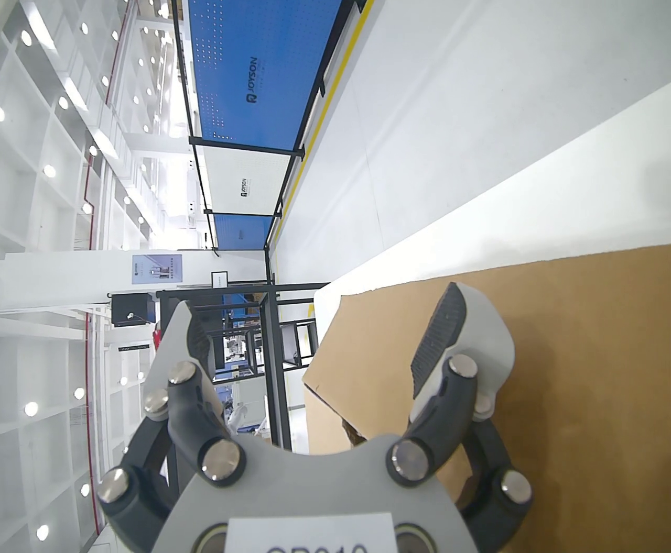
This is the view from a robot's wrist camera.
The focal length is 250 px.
**Question:** How far off is the point at 174,380 from whoever took this picture? Report lengths in metres. Just the number.
**Answer:** 0.07

**Question:** I want to know how far the point at 62,267 is from the camera. Report lengths in metres. Just the number.
**Answer:** 3.25

**Question:** Which of these two is further from the camera: the point at 400,56, the point at 86,258?
**Answer:** point at 86,258

**Question:** Please report the distance between the lens and the point at 106,291. Report lengths in metres. Just the number.
**Answer:** 3.41

**Question:** please estimate depth for the point at 99,267
Report lengths in metres. Just the number.
**Answer:** 3.40

